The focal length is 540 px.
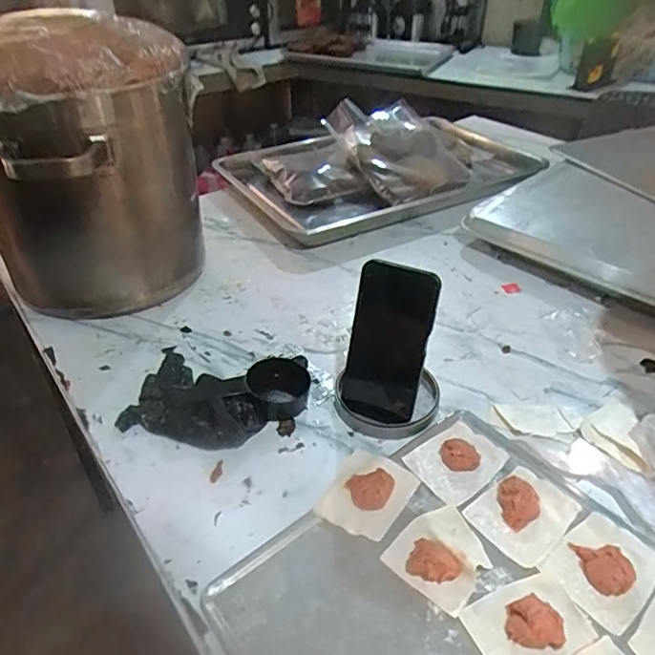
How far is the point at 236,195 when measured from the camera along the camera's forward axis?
1.091 meters

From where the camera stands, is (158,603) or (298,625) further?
(158,603)

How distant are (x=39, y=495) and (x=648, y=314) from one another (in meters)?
1.353

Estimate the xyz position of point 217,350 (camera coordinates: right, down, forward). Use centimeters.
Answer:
(-14.2, 3.0, 69.0)

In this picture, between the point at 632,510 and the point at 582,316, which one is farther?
the point at 582,316

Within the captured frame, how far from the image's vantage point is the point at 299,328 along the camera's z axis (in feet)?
2.384

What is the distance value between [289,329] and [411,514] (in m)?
0.317

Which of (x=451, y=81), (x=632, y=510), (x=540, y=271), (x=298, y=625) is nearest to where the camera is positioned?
(x=298, y=625)

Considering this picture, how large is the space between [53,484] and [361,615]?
1.143m

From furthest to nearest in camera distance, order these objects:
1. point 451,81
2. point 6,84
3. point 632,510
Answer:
point 451,81
point 6,84
point 632,510

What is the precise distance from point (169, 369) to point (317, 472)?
0.230 metres

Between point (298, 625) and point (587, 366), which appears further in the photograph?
point (587, 366)

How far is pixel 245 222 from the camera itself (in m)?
0.997

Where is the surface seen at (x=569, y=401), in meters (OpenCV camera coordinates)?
(0.275, 0.084, 0.609)

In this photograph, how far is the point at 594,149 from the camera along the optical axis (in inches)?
45.46

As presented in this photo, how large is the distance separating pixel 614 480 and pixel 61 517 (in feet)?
4.071

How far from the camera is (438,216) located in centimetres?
101.0

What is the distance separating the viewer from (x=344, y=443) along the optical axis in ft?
1.850

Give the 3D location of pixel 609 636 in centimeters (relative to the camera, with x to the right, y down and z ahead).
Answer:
(21.0, 23.0, 39.8)

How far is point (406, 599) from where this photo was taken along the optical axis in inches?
16.94

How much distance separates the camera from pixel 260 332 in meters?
0.722

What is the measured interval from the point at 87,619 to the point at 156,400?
3.052 feet

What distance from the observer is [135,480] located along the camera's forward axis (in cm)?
53.0
